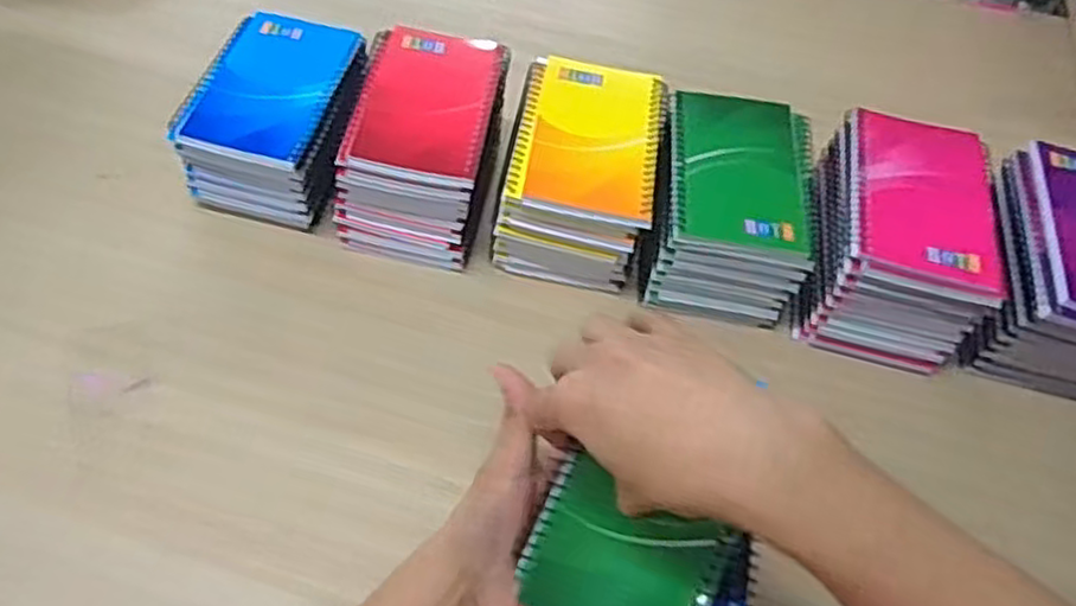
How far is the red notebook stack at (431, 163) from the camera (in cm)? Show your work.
Endpoints: (445, 34), (392, 259)
Real span ≈ 15.9 cm
Span in pixels = sqrt((445 - 392)^2 + (259 - 34)^2) = 231 px
Focal length ≈ 810 px
Depth = focal length * real span / span in pixels = 810 * 15.9 / 231 = 55.8 cm
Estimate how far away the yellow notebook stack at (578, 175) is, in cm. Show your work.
Endpoints: (600, 66), (562, 285)
Real span ≈ 15.3 cm
Span in pixels = sqrt((600 - 562)^2 + (285 - 66)^2) = 222 px
Depth = focal length * real span / span in pixels = 810 * 15.3 / 222 = 55.8 cm
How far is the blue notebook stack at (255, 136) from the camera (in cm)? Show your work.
Endpoints: (287, 16), (234, 215)
Real span ≈ 14.4 cm
Span in pixels = sqrt((287 - 234)^2 + (215 - 16)^2) = 206 px
Depth = focal length * real span / span in pixels = 810 * 14.4 / 206 = 56.6 cm
